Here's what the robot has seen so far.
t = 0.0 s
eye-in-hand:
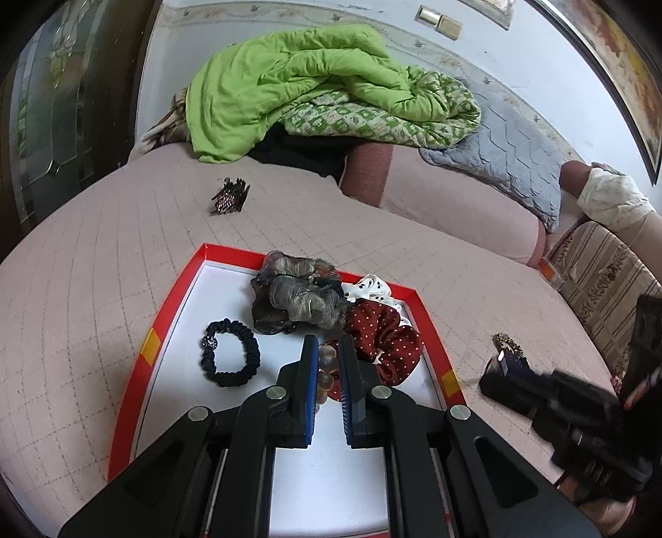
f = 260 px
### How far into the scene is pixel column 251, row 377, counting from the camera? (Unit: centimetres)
Approximately 17.9 cm.

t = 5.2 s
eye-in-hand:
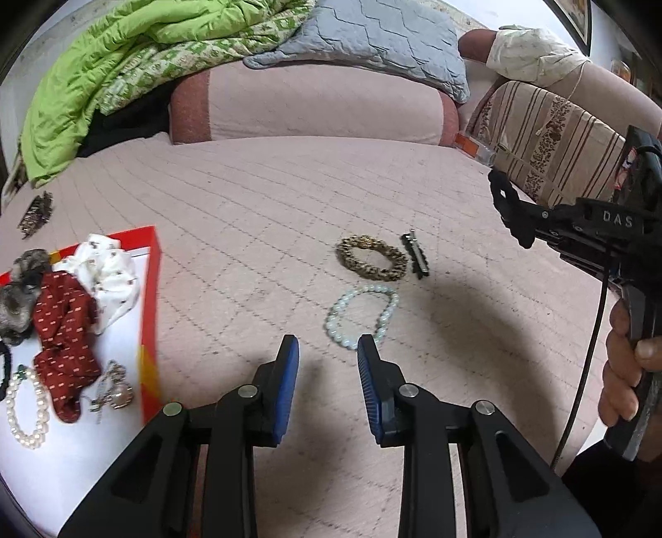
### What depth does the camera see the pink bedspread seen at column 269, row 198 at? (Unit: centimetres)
It's about 28.7 cm away.

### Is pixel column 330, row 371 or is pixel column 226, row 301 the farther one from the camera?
Pixel column 226, row 301 is the farther one.

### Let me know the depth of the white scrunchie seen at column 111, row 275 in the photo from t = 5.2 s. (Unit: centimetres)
Roughly 14.1 cm from the viewpoint.

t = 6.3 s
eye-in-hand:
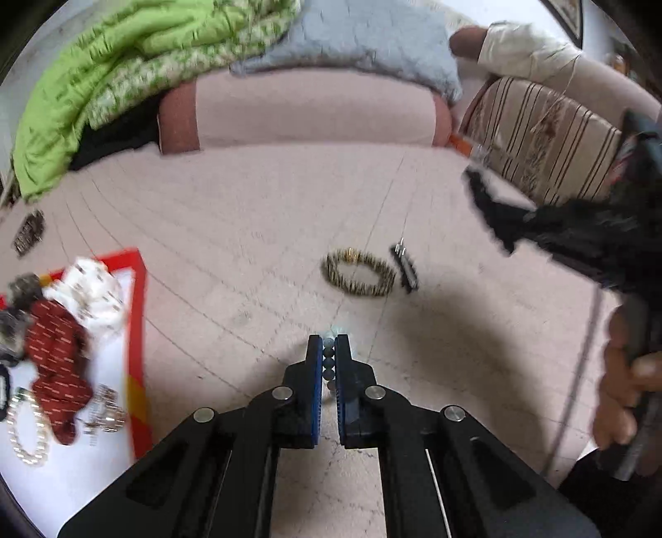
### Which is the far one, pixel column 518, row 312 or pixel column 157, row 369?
Pixel column 518, row 312 is further.

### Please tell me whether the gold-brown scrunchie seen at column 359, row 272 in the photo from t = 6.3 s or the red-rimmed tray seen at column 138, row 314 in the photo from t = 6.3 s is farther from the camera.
My answer is the gold-brown scrunchie.

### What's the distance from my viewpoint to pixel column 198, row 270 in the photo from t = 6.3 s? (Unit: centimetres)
Estimated at 20.9 cm.

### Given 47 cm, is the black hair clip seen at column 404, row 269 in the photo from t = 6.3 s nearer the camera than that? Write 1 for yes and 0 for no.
1

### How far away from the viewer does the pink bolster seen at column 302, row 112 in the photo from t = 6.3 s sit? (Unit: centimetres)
The depth is 48.2 cm.

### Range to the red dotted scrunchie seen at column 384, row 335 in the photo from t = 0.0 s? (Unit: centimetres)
The red dotted scrunchie seen at column 384, row 335 in the photo from t = 0.0 s sits about 20.5 cm away.

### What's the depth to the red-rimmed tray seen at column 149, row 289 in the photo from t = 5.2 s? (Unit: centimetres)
Somewhere near 15.0 cm.

